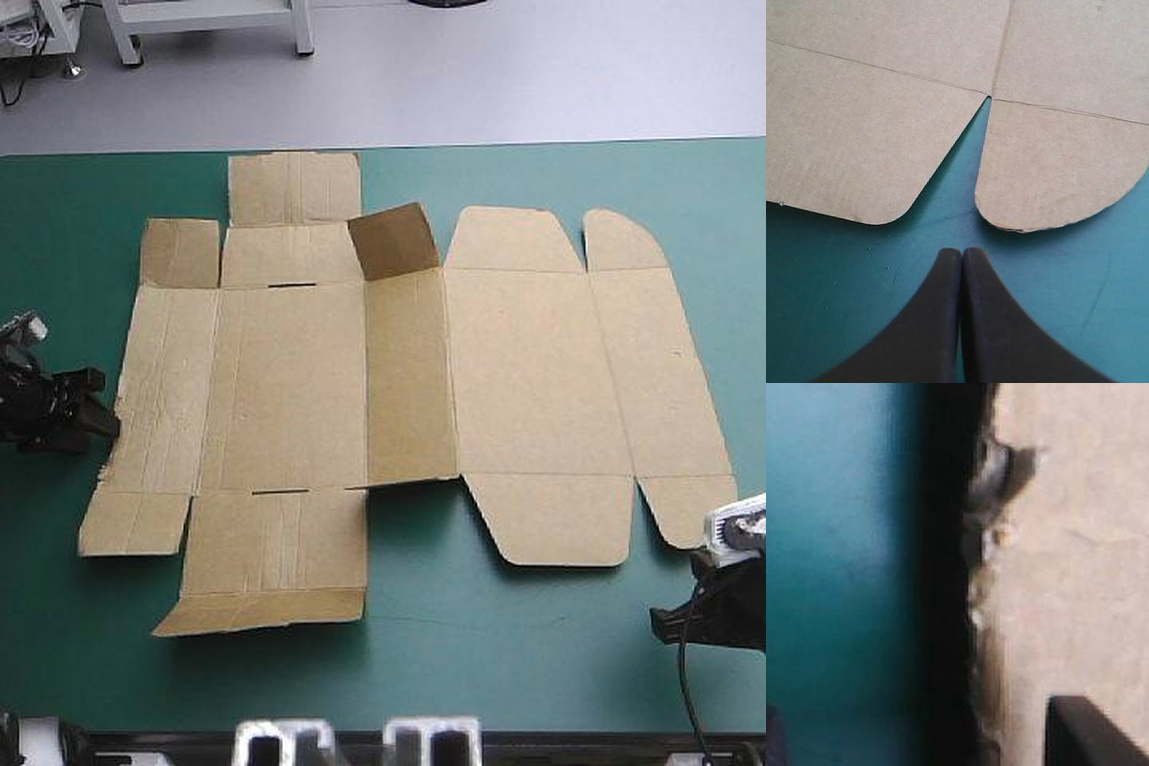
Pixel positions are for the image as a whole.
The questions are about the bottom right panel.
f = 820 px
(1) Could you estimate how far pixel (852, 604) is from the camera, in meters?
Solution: about 0.119 meters
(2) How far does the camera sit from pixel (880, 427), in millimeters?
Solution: about 112 millimeters
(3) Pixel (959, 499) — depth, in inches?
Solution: about 4.9 inches
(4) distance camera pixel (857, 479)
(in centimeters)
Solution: about 11.3 centimeters
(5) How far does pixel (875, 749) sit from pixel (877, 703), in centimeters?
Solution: about 0.8 centimeters
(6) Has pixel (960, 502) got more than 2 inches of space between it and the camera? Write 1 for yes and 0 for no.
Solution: 1
